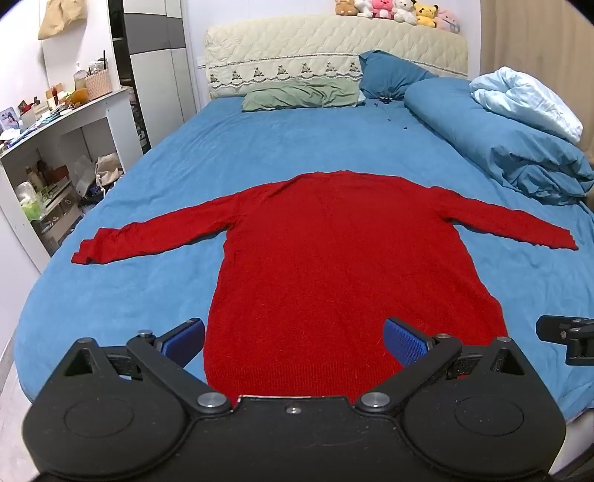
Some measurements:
line length the surface at (356, 116) to the blue bed sheet seen at (149, 297): 1188 mm.
the surface at (231, 310) camera depth: 387 mm.
the surface at (88, 360) depth from viewpoint: 75 mm.
rolled blue duvet pixel: (501, 137)
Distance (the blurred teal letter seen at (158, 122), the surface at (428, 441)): Not found.
